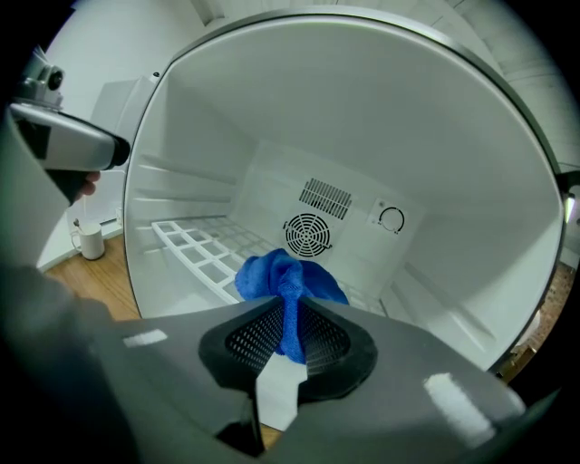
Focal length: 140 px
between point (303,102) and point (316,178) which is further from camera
point (316,178)

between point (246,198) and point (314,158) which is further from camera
point (246,198)

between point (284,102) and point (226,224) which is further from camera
point (226,224)

